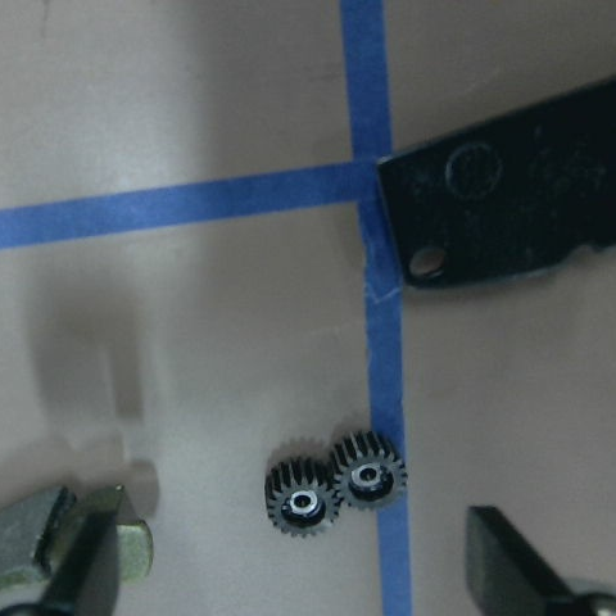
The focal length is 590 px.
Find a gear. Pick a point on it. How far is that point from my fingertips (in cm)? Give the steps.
Where the fingertips would meet: at (288, 523), depth ≈ 16.0 cm
Gear: at (365, 462), depth ≈ 16.8 cm
Ahead = object depth − fingertip depth = 16.8 − 16.0 = 0.8 cm
Right of the fingertips ≈ 2.2 cm
Down from the fingertips ≈ -1.4 cm
Total distance = √(ahead² + right² + down²) = √(0.8² + 2.2² + (-1.4)²) = 2.7 cm
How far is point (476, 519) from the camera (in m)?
0.139
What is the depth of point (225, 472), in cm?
17.9
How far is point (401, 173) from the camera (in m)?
0.139
